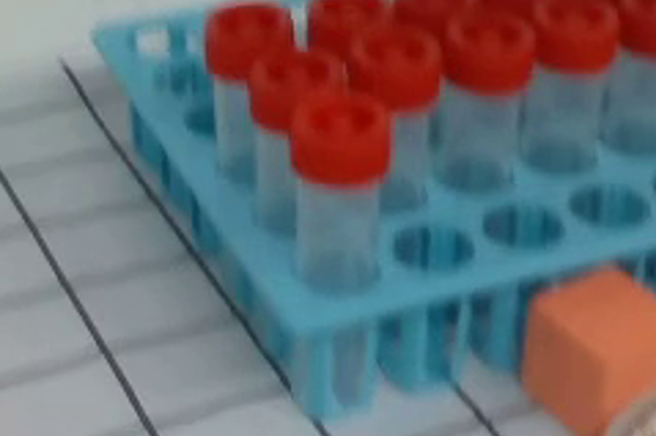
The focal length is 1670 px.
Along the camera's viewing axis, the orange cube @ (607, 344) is 50 cm out.
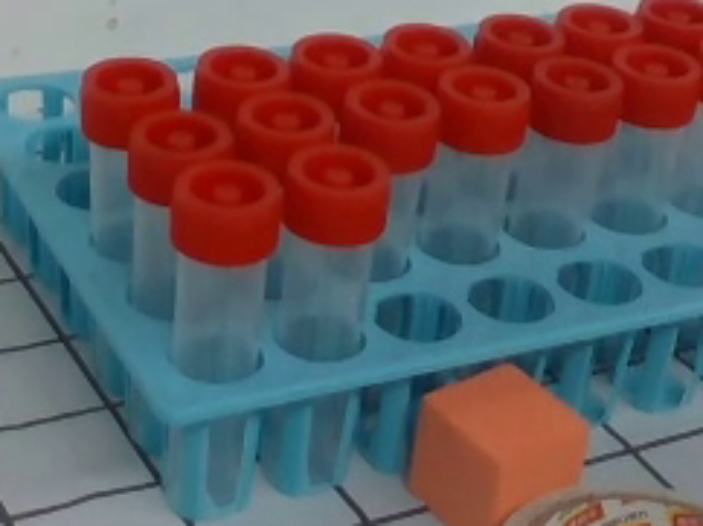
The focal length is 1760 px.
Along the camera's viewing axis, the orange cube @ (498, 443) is 49 cm out.
